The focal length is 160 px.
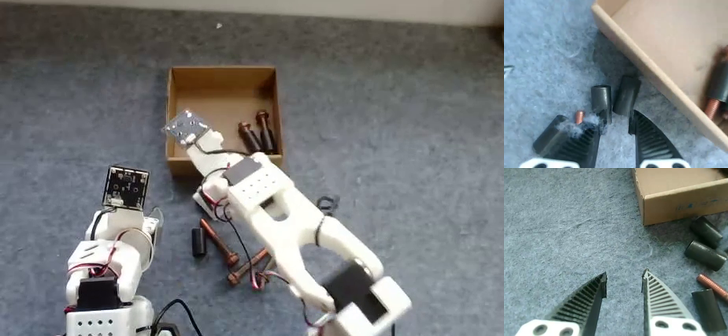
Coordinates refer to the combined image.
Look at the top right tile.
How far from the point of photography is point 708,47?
15.1 cm

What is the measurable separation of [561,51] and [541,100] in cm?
5.0

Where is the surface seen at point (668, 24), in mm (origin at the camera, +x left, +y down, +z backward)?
(-45, -56, -148)

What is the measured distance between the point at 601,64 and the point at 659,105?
6.9 centimetres

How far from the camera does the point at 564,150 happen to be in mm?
83

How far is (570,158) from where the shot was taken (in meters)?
0.080

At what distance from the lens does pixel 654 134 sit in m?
0.097

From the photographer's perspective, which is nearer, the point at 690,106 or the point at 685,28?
the point at 690,106

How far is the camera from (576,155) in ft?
0.267

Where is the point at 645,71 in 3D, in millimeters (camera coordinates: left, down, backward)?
(-20, -10, -125)

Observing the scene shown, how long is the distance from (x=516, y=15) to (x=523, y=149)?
0.415 feet

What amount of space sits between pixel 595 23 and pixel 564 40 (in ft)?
0.107

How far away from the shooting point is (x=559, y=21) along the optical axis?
0.146 meters

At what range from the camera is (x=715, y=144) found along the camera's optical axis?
0.491 feet

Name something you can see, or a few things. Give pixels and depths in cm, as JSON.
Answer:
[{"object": "box wall", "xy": [651, 70], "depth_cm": 10.1}]

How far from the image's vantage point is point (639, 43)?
5.83 inches

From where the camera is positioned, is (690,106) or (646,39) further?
(646,39)
